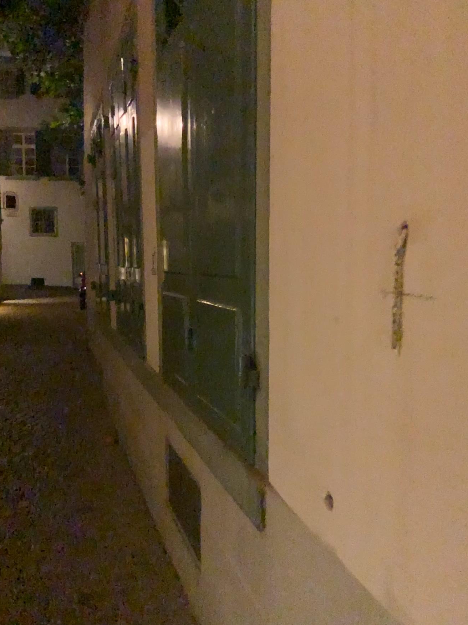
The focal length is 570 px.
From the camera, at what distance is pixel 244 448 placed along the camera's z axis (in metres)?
1.78

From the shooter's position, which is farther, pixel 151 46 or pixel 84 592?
pixel 151 46

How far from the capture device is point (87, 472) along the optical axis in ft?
13.1

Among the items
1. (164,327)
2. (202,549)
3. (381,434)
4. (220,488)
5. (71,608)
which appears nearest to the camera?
(381,434)

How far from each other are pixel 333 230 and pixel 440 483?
0.54 m

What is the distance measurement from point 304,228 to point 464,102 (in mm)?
568

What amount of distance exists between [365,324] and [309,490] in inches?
19.0

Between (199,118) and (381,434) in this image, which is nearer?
(381,434)

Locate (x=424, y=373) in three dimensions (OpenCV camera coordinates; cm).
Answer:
(30, 9, 89)

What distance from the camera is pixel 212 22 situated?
1.98 meters

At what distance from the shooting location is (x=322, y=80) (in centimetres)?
120

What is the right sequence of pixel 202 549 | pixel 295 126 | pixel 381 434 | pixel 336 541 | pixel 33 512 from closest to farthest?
pixel 381 434 → pixel 336 541 → pixel 295 126 → pixel 202 549 → pixel 33 512

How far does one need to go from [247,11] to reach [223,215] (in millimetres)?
618

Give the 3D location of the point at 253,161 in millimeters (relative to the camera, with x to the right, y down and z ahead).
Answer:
(56, -442, 1668)

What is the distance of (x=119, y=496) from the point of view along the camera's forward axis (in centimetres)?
357

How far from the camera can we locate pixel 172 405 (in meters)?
2.75

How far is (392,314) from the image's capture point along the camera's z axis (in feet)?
3.20

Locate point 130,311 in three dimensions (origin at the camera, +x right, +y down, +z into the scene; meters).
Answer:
(-0.82, -0.01, 4.51)

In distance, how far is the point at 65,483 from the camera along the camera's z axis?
3.79 m

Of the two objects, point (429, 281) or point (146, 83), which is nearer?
point (429, 281)

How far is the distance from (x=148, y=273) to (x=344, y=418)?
1.95 m

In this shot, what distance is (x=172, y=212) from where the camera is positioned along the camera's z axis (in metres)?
2.69

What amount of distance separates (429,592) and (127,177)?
156 inches
